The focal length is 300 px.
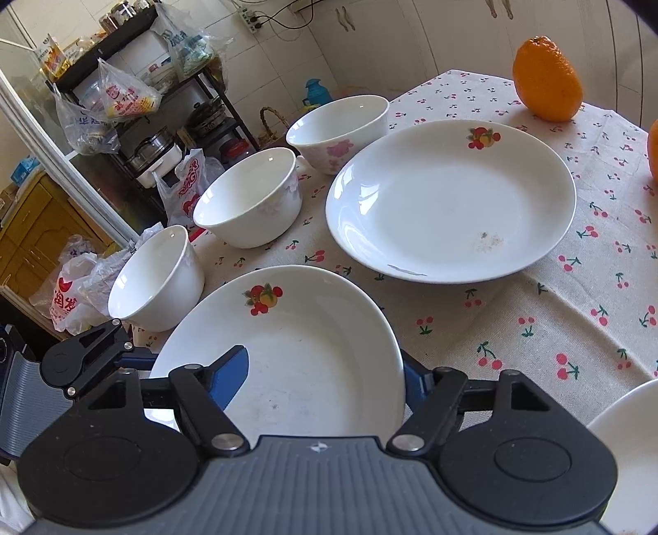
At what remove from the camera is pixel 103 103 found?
860mm

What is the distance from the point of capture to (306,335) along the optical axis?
176 millimetres

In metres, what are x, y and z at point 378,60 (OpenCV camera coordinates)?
(0.292, -1.081, 1.187)

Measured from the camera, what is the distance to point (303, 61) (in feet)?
4.774

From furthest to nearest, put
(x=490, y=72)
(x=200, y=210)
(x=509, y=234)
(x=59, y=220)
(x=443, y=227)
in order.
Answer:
(x=59, y=220)
(x=490, y=72)
(x=200, y=210)
(x=443, y=227)
(x=509, y=234)

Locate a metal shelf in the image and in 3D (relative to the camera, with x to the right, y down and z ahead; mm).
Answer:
(236,115), at (-374, -763, 1220)

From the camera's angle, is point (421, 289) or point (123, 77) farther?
point (123, 77)

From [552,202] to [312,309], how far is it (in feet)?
0.564

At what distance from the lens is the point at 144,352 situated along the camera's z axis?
0.206 m

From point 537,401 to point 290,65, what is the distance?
1897 millimetres

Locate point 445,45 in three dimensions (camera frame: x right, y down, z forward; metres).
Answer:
(0.474, -0.883, 0.817)

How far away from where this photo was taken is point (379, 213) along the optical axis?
0.772ft

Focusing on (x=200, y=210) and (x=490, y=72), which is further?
(x=490, y=72)

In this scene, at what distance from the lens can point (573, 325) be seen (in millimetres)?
126

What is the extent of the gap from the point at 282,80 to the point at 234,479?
1879mm

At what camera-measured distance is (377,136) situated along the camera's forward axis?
254mm

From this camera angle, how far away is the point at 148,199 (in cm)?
121.7

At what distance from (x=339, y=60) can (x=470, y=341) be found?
180.0 cm
